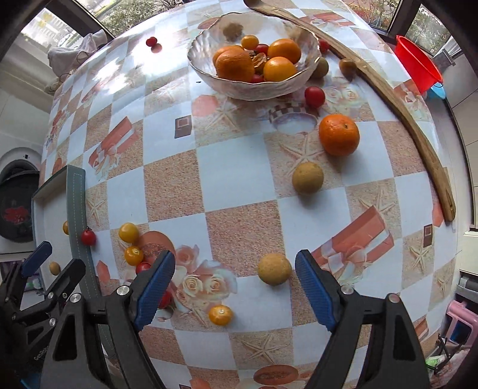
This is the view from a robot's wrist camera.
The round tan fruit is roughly three centimetres across.
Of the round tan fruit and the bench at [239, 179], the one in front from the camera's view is the round tan fruit.
